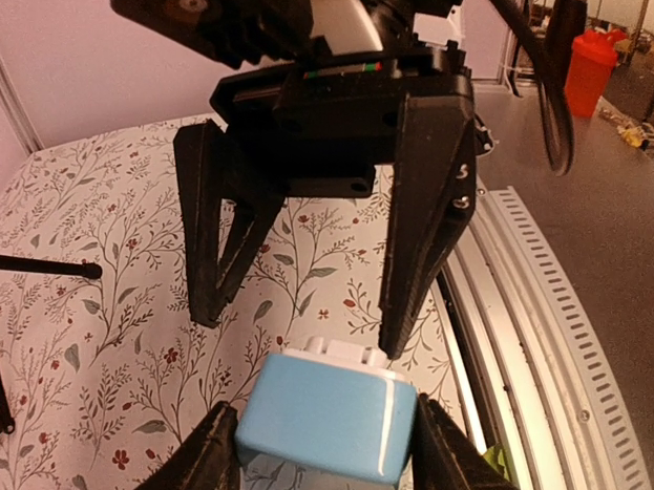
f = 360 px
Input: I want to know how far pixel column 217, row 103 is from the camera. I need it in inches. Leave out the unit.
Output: 5.6
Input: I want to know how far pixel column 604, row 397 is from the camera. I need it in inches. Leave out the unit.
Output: 9.1
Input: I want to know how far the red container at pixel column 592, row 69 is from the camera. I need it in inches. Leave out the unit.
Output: 18.8
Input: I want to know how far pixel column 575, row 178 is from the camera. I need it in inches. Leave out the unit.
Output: 16.7
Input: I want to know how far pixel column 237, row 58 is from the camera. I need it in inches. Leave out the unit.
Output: 3.8
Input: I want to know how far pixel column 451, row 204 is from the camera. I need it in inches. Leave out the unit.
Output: 5.0
